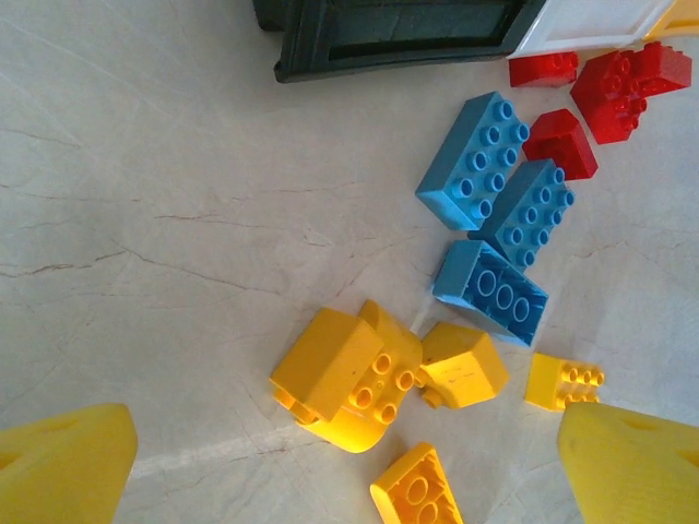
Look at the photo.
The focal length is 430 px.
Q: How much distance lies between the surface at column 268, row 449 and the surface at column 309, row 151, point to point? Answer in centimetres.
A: 12.6 centimetres
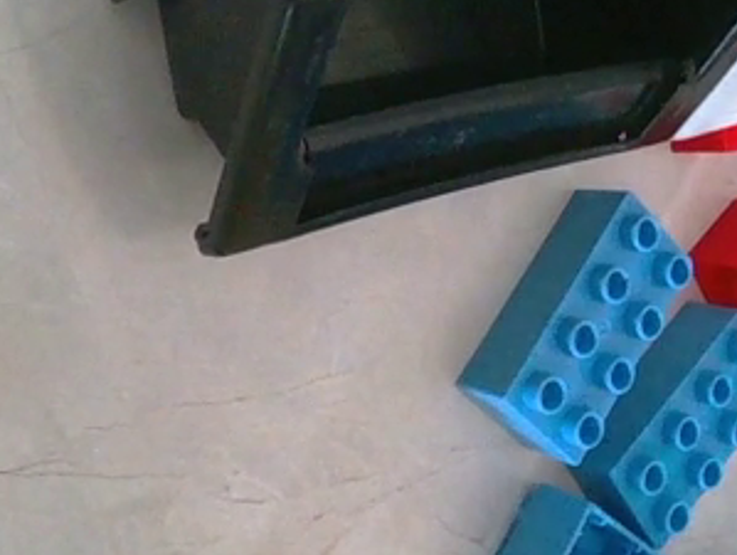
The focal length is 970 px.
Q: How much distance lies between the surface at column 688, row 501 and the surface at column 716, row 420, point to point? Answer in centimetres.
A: 2.3 centimetres
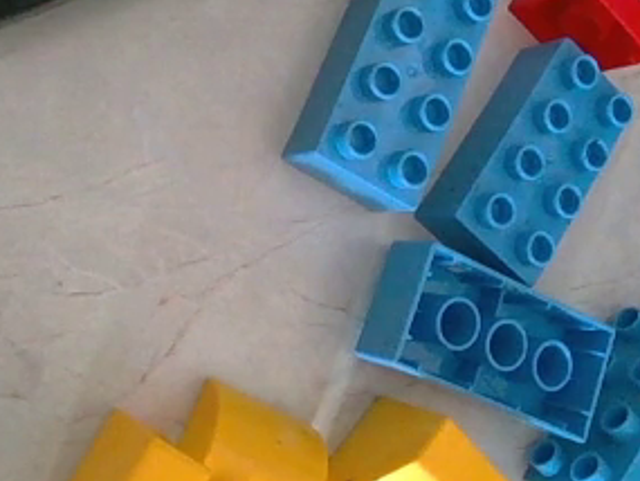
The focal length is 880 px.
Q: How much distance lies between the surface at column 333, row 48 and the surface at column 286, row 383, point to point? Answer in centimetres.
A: 8.7 centimetres
